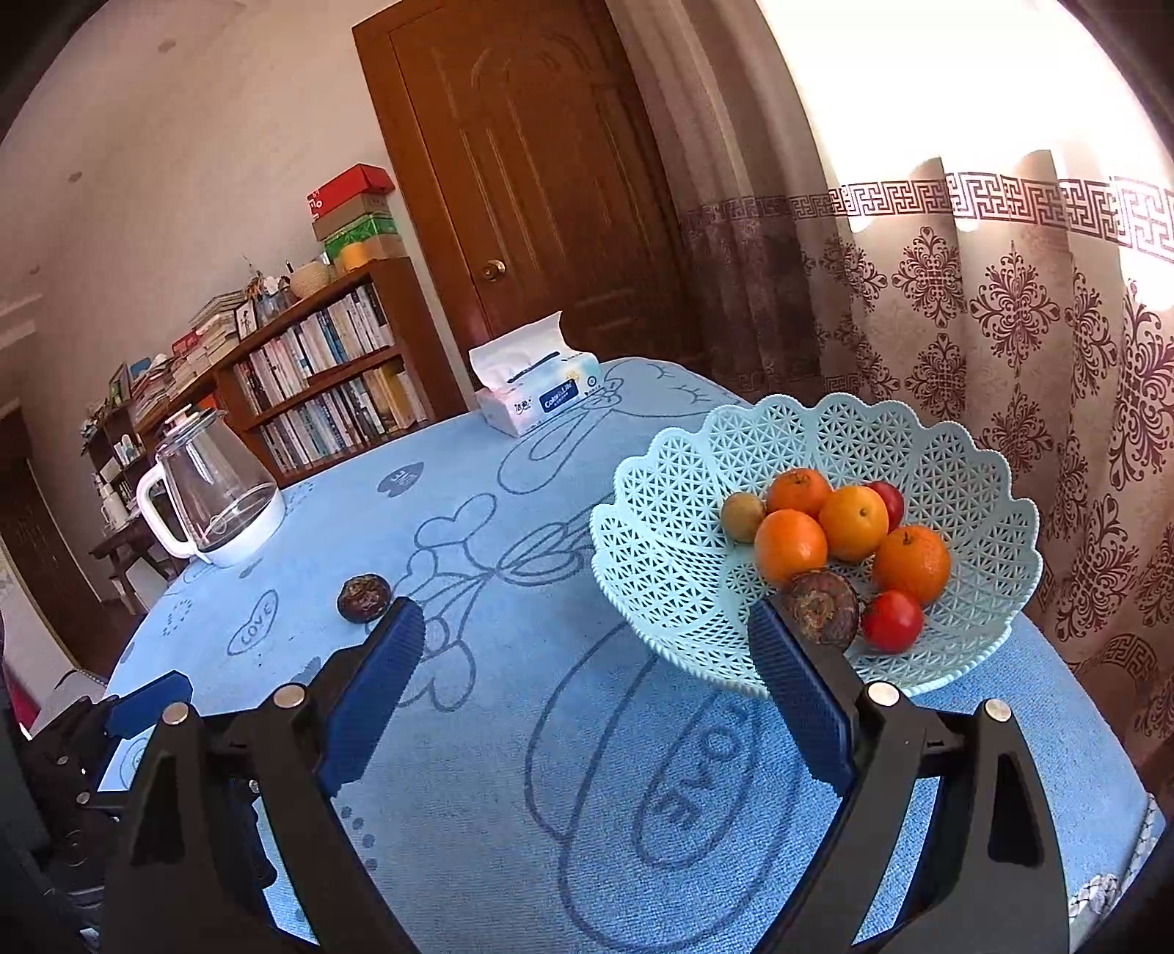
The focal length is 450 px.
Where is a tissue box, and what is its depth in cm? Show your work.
Location: (548, 379)
Edge pixels: (478, 401), (585, 352)
Apparent size = √((585 - 478)² + (401 - 352)²) = 118 px
Real size ≈ 13.7 cm
Distance from the camera = focal length · real size / apparent size = 450 · 13.7 / 118 = 52.2 cm
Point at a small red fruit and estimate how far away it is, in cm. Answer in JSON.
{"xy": [890, 624], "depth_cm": 14.5}
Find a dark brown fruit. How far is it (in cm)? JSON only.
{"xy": [817, 604], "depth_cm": 16.4}
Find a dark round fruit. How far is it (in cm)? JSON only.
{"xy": [365, 597], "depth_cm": 28.5}
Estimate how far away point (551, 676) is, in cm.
21.0
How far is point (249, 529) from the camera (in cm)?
45.8
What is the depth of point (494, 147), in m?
1.094
